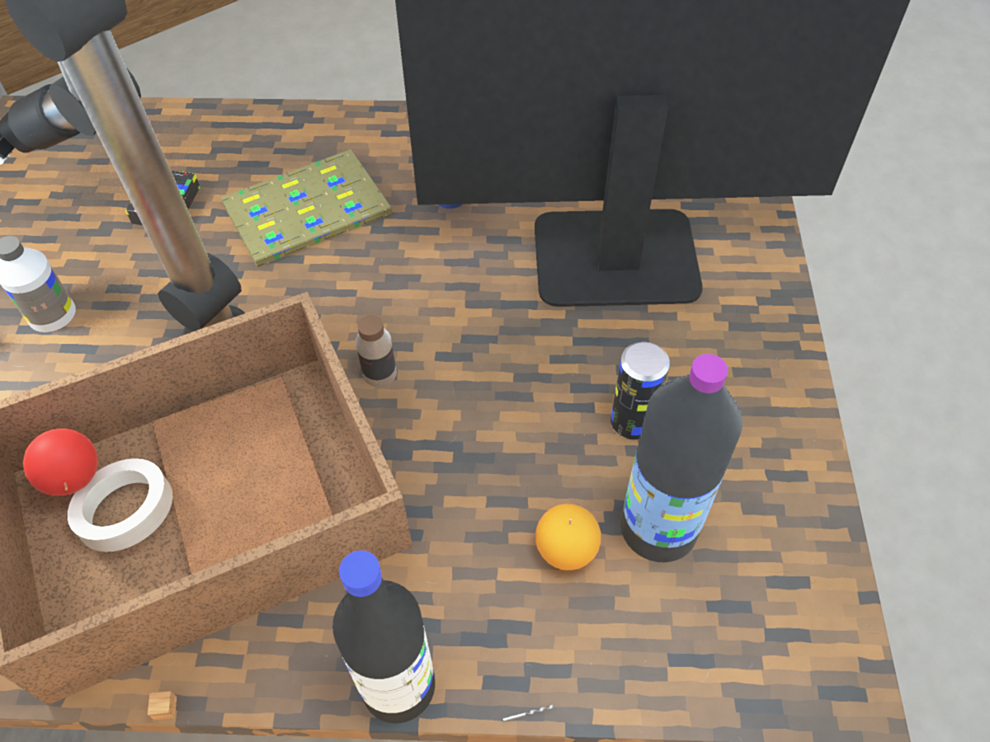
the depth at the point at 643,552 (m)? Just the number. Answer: 0.998
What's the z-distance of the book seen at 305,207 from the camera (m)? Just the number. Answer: 1.304
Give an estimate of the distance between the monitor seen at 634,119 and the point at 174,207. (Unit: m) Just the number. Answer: 0.512
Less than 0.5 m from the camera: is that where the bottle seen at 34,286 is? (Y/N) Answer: N.
